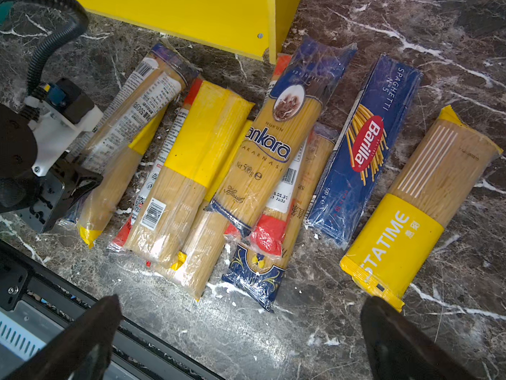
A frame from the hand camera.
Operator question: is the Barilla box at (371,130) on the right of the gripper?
Yes.
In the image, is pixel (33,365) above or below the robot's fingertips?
Below.
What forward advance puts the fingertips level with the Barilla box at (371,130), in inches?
10.5 in.
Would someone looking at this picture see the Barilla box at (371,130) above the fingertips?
Yes.
